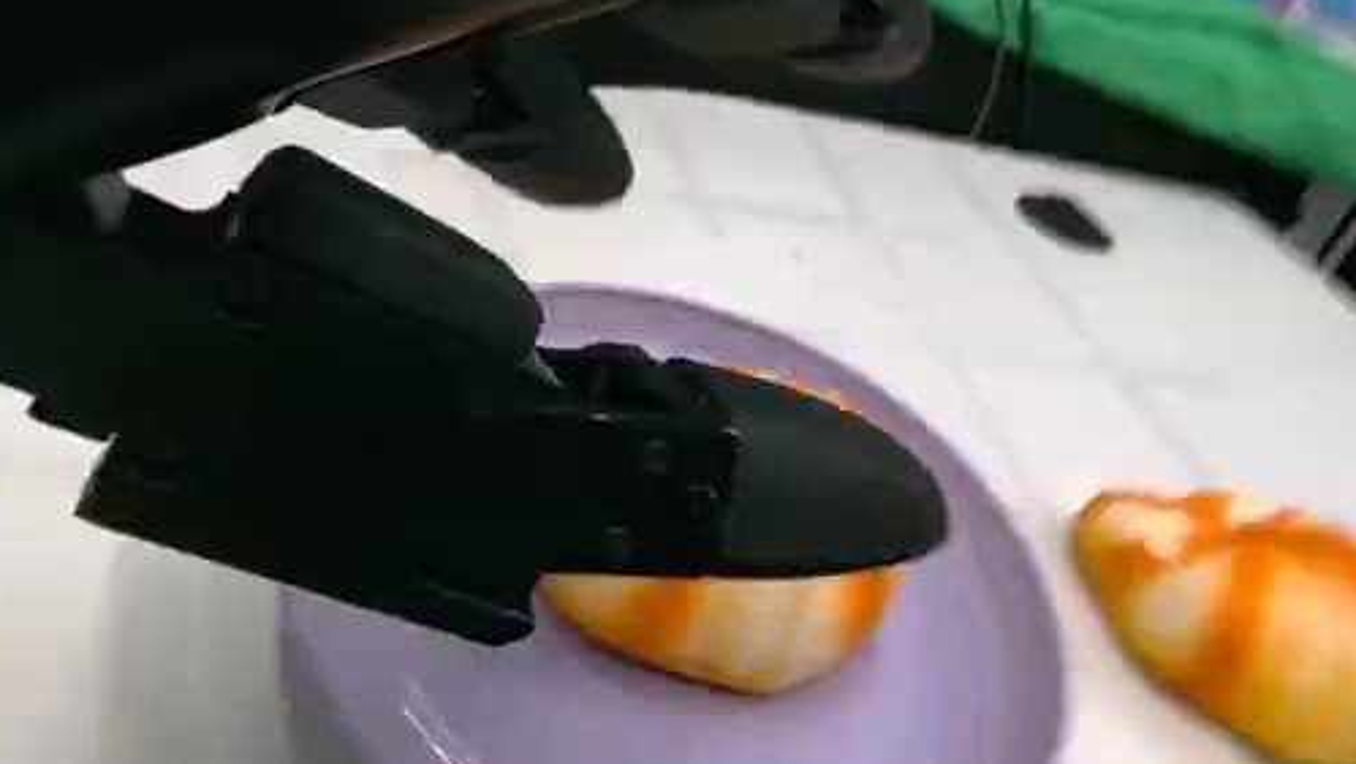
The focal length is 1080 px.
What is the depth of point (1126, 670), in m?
0.31
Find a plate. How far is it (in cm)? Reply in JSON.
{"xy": [925, 754], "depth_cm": 25.6}
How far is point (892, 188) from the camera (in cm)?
55.1
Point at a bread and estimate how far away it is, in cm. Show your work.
Location: (726, 623)
Endpoints: (583, 636), (879, 629)
Apparent size = √((879 − 583)² + (636 − 629)²) = 296 px
True size ≈ 7.3 cm
Depth = focal length × true size / apparent size = 1080 × 7.3 / 296 = 26.6 cm
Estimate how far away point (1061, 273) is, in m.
0.53
